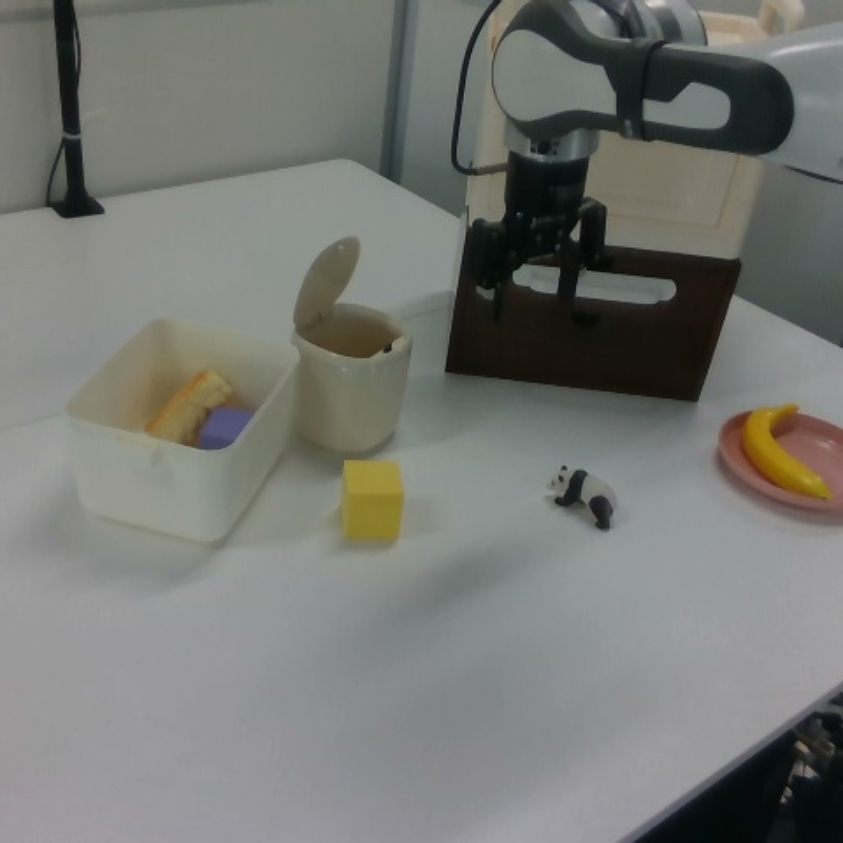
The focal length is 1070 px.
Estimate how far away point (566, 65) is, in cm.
77.8
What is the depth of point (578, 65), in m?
0.77
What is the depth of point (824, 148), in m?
0.68
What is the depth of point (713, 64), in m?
0.70
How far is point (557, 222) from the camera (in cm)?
102.6
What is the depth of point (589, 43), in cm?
76.9
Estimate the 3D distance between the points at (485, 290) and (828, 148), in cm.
40.4
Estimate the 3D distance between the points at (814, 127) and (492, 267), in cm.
40.1
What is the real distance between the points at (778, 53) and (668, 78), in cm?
7.2
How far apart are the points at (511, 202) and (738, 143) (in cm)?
31.6
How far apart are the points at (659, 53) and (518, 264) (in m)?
0.32
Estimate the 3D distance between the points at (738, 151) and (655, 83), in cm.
7.3
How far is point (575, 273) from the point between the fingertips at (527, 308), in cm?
5.8
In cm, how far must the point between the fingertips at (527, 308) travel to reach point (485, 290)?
6.4
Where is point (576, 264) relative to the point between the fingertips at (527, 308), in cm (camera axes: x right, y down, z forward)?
4.6, -4.2, -1.7
